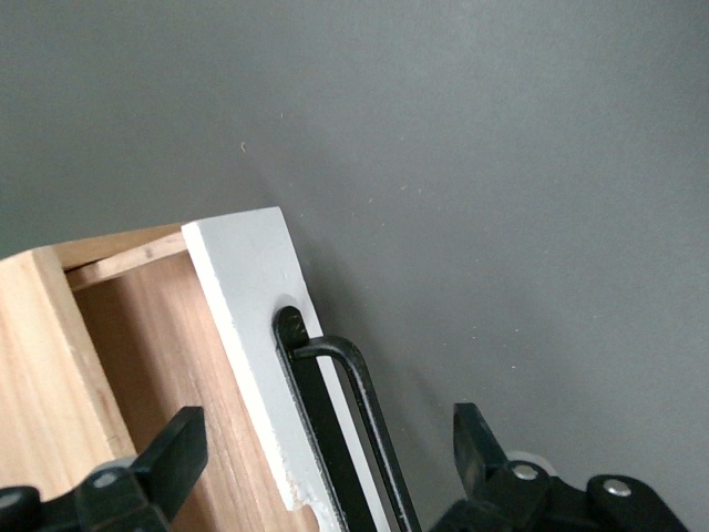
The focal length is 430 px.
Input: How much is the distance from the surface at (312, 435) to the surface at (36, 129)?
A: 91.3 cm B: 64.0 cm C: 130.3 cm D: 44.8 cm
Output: D
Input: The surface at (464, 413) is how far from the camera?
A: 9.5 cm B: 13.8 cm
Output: B
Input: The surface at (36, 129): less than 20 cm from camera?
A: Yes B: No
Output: B
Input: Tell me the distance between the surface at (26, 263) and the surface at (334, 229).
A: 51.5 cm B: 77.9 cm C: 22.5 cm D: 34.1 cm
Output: C
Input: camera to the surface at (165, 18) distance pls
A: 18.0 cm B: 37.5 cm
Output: B
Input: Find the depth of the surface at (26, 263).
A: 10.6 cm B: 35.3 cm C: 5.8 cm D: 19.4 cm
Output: D
